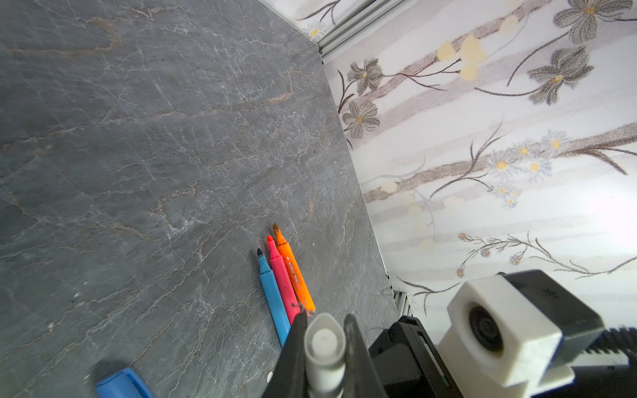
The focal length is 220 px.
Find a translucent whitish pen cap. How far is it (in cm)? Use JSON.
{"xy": [323, 343], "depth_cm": 6.8}
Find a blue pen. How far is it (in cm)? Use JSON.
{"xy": [270, 288], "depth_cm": 23.3}
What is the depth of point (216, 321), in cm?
19.4
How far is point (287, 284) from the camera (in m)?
0.255
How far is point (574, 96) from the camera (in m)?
0.445
